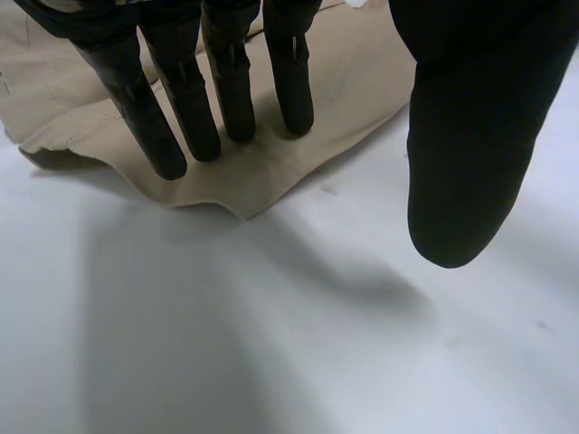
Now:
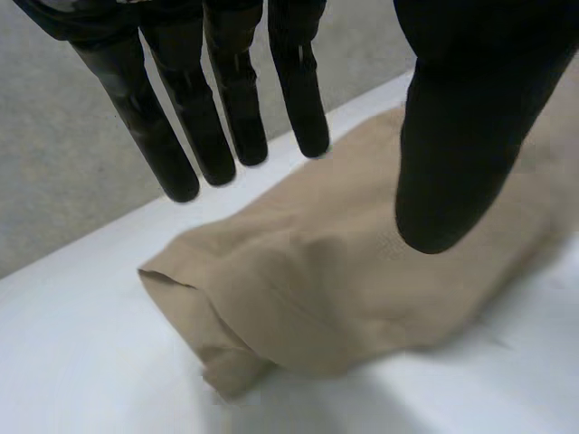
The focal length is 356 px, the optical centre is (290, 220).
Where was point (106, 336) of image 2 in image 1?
out of view
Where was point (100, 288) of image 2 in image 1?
out of view
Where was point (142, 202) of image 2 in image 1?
out of view
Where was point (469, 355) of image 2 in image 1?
[292, 196]
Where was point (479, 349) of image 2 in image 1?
[305, 192]
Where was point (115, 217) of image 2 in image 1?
out of view
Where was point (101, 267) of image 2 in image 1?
out of view
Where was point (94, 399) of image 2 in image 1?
out of view
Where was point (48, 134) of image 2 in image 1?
out of view
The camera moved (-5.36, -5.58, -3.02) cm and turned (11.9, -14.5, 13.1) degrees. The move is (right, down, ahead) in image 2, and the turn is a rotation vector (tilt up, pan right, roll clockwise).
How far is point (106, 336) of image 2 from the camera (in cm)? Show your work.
Match in image 1: out of view, so can't triangulate
Depth: about 34.3 cm
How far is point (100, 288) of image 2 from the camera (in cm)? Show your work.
Match in image 1: out of view, so can't triangulate
Depth: about 44.0 cm
